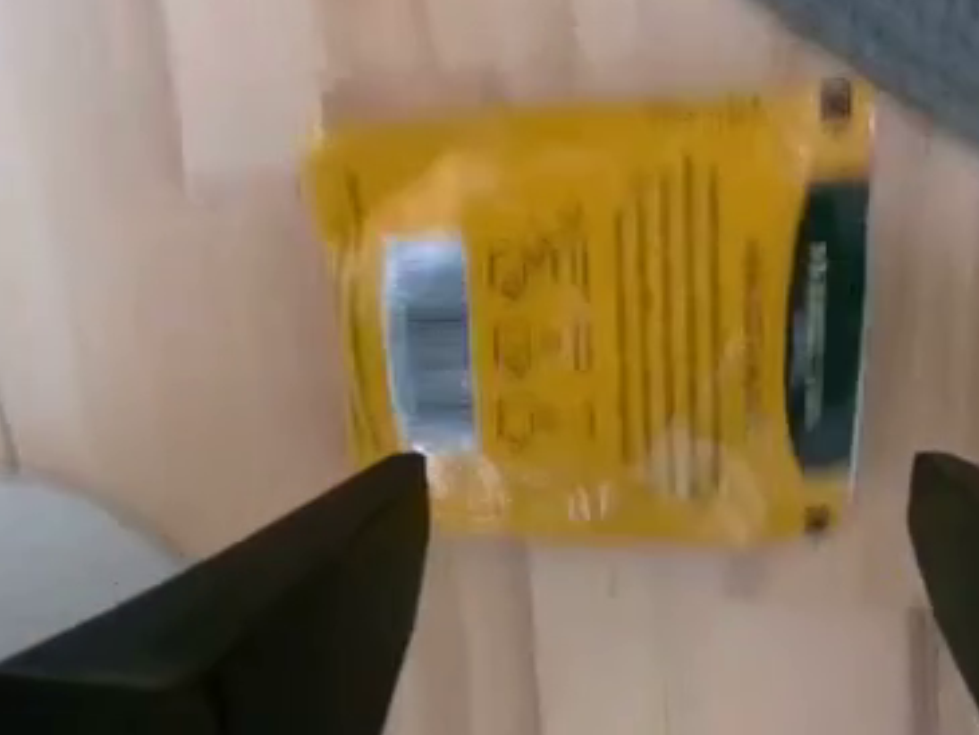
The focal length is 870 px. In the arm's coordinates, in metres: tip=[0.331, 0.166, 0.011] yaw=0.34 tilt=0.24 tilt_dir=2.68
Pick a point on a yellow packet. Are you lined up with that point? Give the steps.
Yellow packet: at (596, 307)
Where the gripper would land: (684, 470)
Gap right in the picture ≈ -0.012 m
Gap up in the picture ≈ 0.023 m
Picture right, in the arm's axes = (cos(yaw), sin(yaw)) = (cos(0.34), sin(0.34)) = (0.943, 0.333)
Picture up, in the arm's axes = (-sin(yaw), cos(yaw)) = (-0.333, 0.943)
Move = gap right * picture right + gap up * picture up = -0.012 * (0.943, 0.333) + 0.023 * (-0.333, 0.943) = (-0.019, 0.018) m
New position = tip + move = (0.331, 0.166) + (-0.019, 0.018) = (0.312, 0.184) m
Distance to move = sqrt((-0.019)^2 + 0.018^2) = 0.026 m
Lined up (within 0.02 m)? 0.026 >= 0.02, so no
